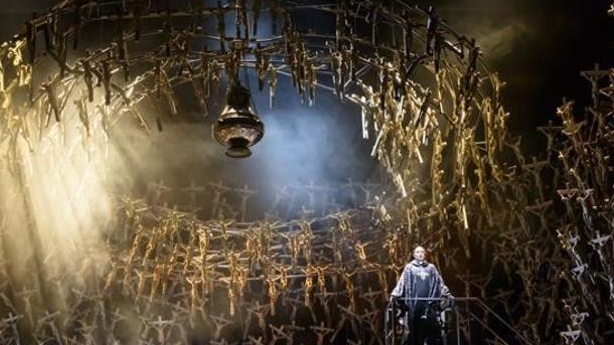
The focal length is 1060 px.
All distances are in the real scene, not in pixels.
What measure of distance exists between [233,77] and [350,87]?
24.6ft

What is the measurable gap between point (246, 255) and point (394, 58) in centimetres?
1008

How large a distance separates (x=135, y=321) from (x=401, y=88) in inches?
495

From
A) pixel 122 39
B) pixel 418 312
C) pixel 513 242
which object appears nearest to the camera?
pixel 122 39

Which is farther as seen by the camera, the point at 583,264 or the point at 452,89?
the point at 583,264

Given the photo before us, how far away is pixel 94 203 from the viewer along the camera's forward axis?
812 inches

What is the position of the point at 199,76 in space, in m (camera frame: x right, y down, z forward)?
(-1.17, -1.04, 11.54)

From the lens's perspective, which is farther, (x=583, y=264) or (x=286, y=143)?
(x=286, y=143)

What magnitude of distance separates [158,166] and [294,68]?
11259mm

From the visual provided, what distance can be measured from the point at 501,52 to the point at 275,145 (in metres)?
6.05

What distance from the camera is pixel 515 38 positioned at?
55.9ft

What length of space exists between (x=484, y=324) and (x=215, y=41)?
6744 mm

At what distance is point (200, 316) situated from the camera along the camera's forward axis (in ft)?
73.0

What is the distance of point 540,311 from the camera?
763 inches

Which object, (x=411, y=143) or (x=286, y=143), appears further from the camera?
(x=286, y=143)

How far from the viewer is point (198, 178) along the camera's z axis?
22111 millimetres

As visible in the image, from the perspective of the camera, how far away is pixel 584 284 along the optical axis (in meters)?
16.2

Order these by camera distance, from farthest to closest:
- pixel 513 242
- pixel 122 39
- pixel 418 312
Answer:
1. pixel 513 242
2. pixel 418 312
3. pixel 122 39

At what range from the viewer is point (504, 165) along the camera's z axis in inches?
758

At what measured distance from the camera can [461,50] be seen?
11244 mm

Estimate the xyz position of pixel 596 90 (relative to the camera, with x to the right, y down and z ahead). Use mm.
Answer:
(4110, -1157, 15451)

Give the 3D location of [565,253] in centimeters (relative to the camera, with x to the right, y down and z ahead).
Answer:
(429, 135, 1787)

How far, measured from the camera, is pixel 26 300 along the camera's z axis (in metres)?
20.9
